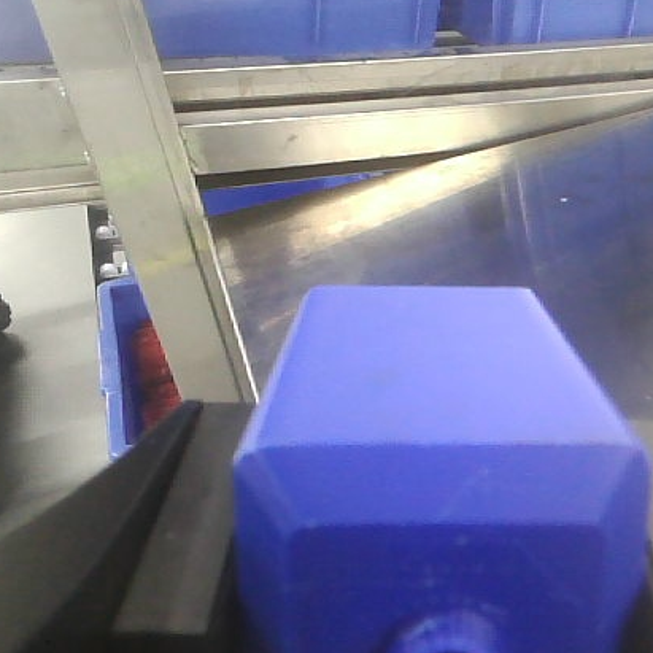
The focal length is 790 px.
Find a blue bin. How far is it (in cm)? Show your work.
Pixel: (442, 479)
Opposite edges: (235, 502), (647, 502)
Span in the image = 647 − 235 = 412 px
Real span ≈ 4.0 cm
Distance = focal length × real span / span in the image = 790 × 4.0 / 412 = 7.7 cm
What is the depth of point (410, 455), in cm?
7.6
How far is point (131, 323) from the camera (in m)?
1.000
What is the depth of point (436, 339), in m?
0.111
